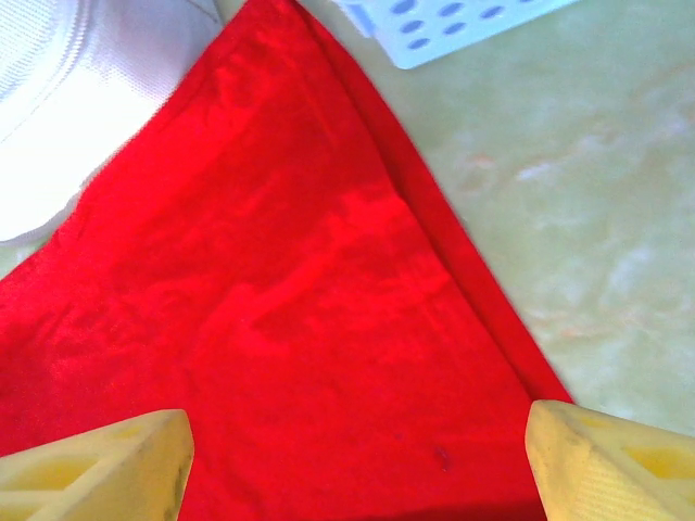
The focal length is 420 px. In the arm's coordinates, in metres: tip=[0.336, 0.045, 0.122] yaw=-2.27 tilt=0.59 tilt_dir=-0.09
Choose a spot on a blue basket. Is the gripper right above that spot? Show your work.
Blue basket: at (416, 32)
Where the gripper would land: (440, 347)
Offset right in the picture ≈ 0.002 m
Offset up in the picture ≈ 0.128 m
Picture right, in the arm's axes = (cos(yaw), sin(yaw)) = (cos(-2.27), sin(-2.27)) = (-0.644, -0.765)
Picture up, in the arm's axes = (-sin(yaw), cos(yaw)) = (0.765, -0.644)
Move = offset right · picture right + offset up · picture up = 0.002 · (-0.644, -0.765) + 0.128 · (0.765, -0.644) = (0.097, -0.084) m
New position = tip + move = (0.336, 0.045) + (0.097, -0.084) = (0.433, -0.039) m
Length of the move = √(0.097² + (-0.084)²) = 0.128 m
Lined up (within 0.02 m)? 0.128 ≥ 0.02, so no
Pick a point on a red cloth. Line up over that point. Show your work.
Red cloth: at (266, 271)
Where the gripper would land: (440, 347)
Offset right in the picture ≈ -0.088 m
Offset up in the picture ≈ 0.037 m
Picture right, in the arm's axes = (cos(yaw), sin(yaw)) = (cos(-2.27), sin(-2.27)) = (-0.644, -0.765)
Picture up, in the arm's axes = (-sin(yaw), cos(yaw)) = (0.765, -0.644)
Move = offset right · picture right + offset up · picture up = -0.088 · (-0.644, -0.765) + 0.037 · (0.765, -0.644) = (0.085, 0.043) m
New position = tip + move = (0.336, 0.045) + (0.085, 0.043) = (0.421, 0.088) m
Length of the move = √(0.085² + 0.043²) = 0.095 m
Lined up before moving (within 0.02 m)? 0.095 ≥ 0.02, so no
